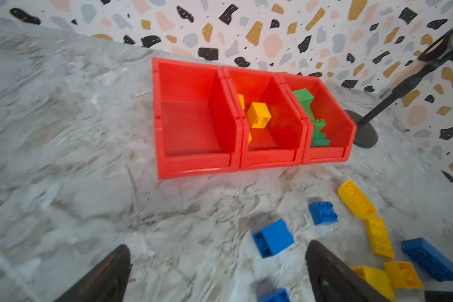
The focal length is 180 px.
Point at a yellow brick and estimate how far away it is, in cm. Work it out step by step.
Position in the image: (360, 205)
Endpoints: (348, 208), (364, 194)
Span in the image = sqrt((364 - 348)^2 + (208 - 194)^2) = 21 px
True span ≈ 4.0 cm
Depth = focal length * true span / span in the image = 180 * 4.0 / 21 = 34.3 cm
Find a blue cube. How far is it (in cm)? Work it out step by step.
Position in the image: (274, 238)
Endpoints: (258, 248), (288, 231)
Span in the image = sqrt((288 - 258)^2 + (248 - 231)^2) = 34 px
True span ≈ 4.8 cm
Depth = focal length * true span / span in the image = 180 * 4.8 / 34 = 25.4 cm
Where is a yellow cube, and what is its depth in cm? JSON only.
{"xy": [258, 113], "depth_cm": 35.5}
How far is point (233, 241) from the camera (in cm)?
24.8
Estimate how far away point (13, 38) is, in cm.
33.9
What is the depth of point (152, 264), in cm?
21.1
